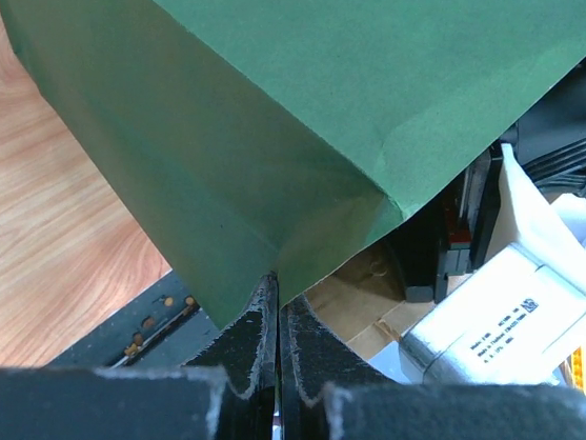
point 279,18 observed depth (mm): 115
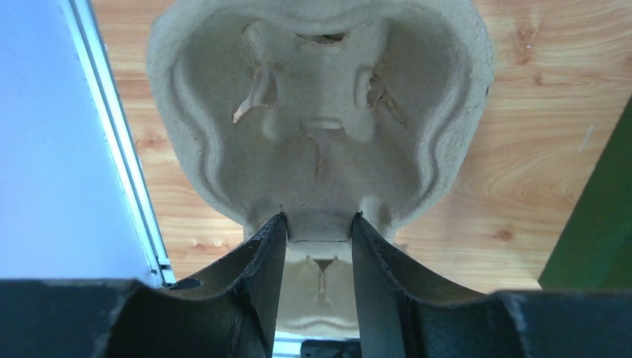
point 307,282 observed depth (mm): 166
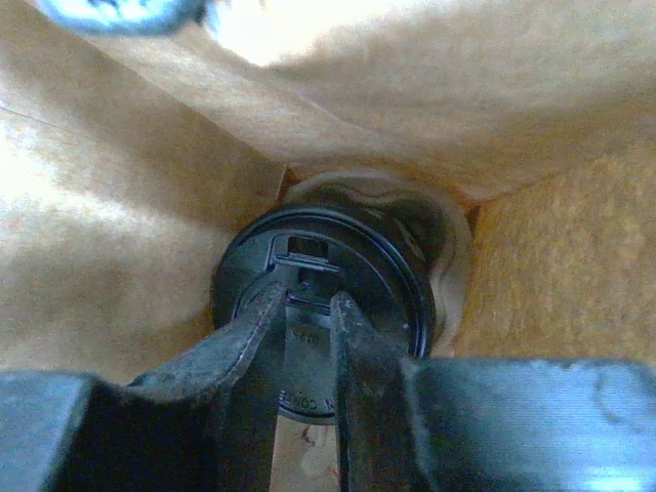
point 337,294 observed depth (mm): 136
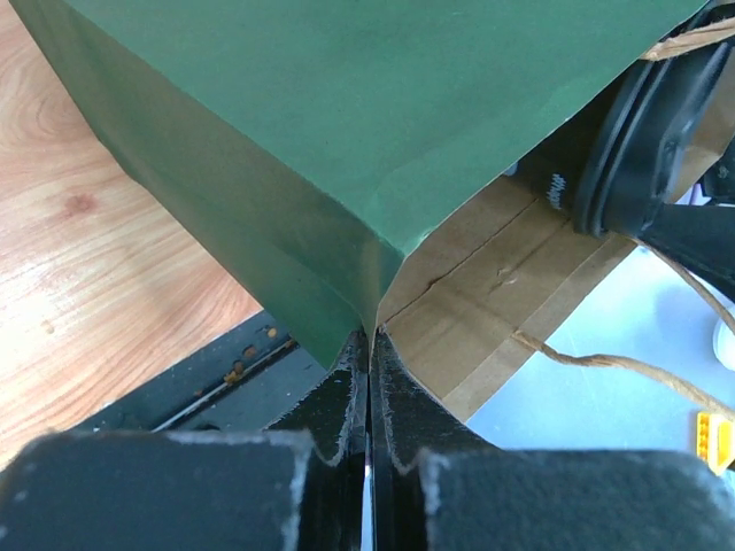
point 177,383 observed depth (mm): 350
